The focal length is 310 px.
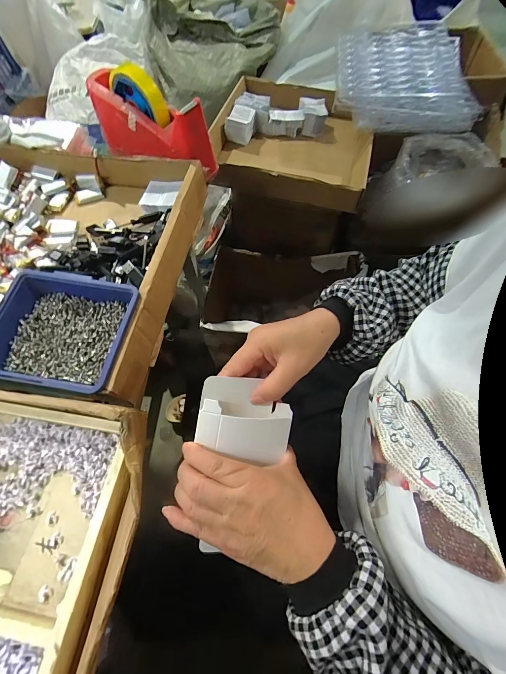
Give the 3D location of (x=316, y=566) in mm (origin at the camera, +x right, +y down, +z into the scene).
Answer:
(47, 170, 226)

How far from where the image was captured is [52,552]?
272mm

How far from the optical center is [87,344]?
1.123ft

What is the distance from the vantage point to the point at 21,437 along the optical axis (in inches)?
12.31

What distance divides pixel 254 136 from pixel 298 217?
0.234 m

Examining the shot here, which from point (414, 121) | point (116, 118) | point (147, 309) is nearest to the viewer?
point (147, 309)

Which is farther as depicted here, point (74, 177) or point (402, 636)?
point (74, 177)

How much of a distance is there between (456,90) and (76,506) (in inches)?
38.04

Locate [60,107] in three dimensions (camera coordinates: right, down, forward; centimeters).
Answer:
(-65.4, -78.2, 104.4)

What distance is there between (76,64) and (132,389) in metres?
1.335

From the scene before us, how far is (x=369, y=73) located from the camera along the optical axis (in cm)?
68.6

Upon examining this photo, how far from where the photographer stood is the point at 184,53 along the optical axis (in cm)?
112.6

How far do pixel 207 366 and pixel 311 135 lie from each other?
80.6 cm

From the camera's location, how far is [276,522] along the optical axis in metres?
0.235

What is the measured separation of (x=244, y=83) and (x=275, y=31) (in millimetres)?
484

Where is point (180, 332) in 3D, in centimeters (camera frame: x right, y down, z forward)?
(-26.1, -1.5, 109.8)

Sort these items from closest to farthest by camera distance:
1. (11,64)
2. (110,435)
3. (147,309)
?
(110,435) < (147,309) < (11,64)

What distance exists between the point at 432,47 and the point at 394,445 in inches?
36.34

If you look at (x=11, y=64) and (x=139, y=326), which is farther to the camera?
(x=11, y=64)

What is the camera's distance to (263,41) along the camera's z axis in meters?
1.087

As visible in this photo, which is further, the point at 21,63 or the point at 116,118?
the point at 21,63

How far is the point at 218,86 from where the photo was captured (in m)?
1.126

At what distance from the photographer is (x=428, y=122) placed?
0.678m
